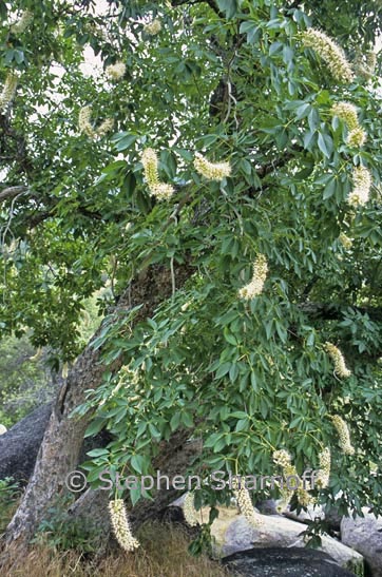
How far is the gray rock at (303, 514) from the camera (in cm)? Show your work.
Edges: (282, 514), (324, 512)
True size: about 34.2 cm
Size in pixels = sqrt((324 - 282)^2 + (514 - 512)^2) = 42 px
Focal length: about 620 px
Depth = focal length * true size / size in pixels = 620 * 34.2 / 42 = 504.9 cm
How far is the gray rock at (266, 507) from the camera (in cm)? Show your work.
Edges: (255, 506), (277, 506)
True size: about 17.6 cm
Size in pixels = 277 - 255 = 22 px
Depth = focal length * true size / size in pixels = 620 * 17.6 / 22 = 496.0 cm
